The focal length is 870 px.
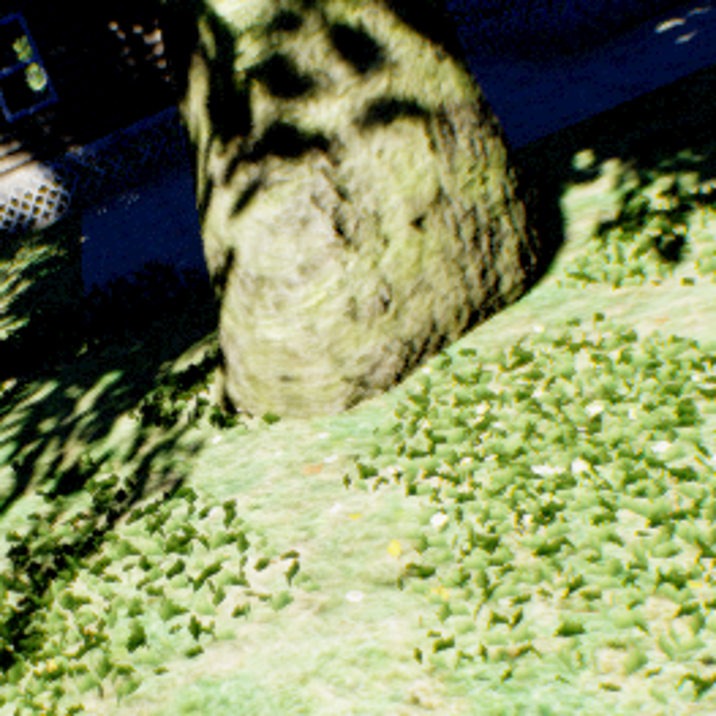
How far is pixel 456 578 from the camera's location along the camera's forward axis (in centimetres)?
393

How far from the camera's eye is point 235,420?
19.9 feet

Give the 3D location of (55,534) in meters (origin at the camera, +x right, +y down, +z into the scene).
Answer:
(-1.99, 1.16, 5.40)

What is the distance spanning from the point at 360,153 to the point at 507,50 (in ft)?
34.1

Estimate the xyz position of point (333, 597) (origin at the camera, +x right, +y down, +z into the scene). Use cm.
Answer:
(-13, 114, 409)

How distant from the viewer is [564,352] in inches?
219

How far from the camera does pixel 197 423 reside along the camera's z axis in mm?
6326

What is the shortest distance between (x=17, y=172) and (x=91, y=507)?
1257cm

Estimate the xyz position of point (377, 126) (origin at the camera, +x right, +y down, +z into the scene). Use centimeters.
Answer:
(6, -142, 590)

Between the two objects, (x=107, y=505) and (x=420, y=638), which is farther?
(x=107, y=505)

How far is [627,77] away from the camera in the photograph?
11334 mm

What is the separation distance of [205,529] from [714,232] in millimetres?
4012

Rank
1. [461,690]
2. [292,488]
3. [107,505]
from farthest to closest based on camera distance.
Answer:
[107,505], [292,488], [461,690]

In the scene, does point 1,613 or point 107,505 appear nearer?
point 1,613

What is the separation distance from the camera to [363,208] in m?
5.90

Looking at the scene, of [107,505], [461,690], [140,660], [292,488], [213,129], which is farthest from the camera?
[213,129]

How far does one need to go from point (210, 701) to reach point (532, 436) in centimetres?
225

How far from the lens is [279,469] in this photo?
5354 mm

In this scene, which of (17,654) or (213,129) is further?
(213,129)

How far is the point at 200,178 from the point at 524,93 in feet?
23.4

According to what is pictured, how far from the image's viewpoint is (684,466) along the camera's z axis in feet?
13.8

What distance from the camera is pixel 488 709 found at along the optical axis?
326 cm

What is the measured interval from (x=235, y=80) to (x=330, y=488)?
266cm
